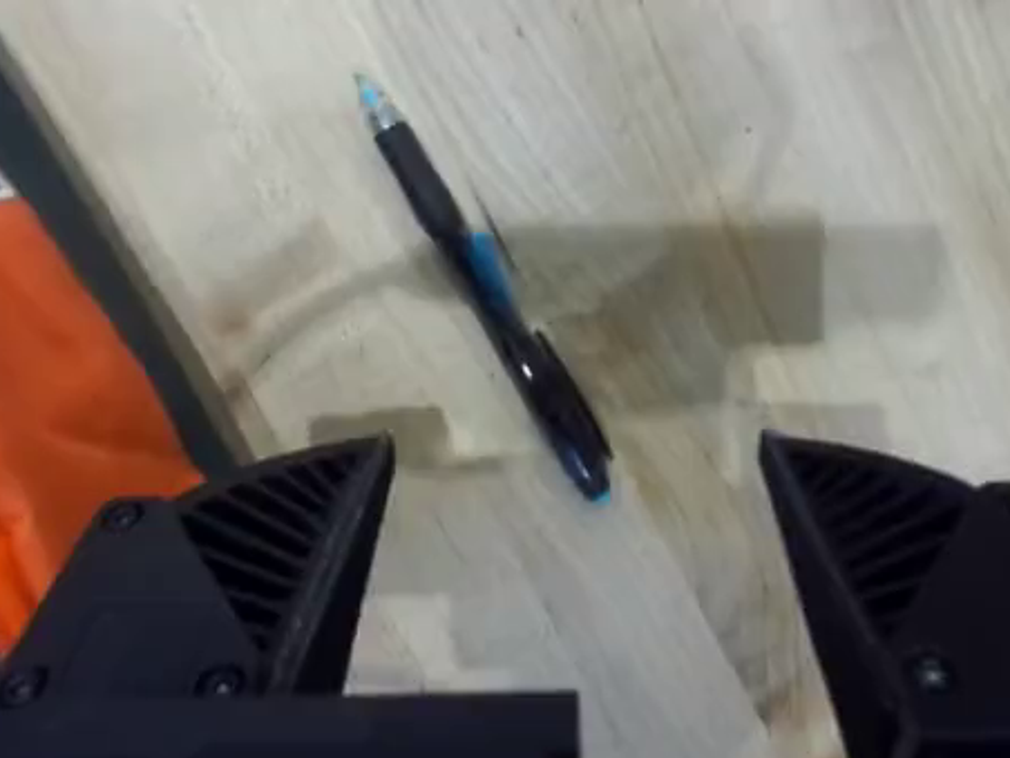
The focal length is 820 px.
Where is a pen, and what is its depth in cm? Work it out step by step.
Pixel: (474, 253)
Edge pixels: (370, 79), (609, 485)
Size in pixels = sqrt((609 - 370)**2 + (485 - 79)**2) = 471 px
True size ~ 14.2 cm
Distance from the camera = focal length * true size / size in pixels = 820 * 14.2 / 471 = 24.7 cm
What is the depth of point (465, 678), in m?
0.28
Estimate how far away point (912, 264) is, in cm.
26.0
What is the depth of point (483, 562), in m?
0.27
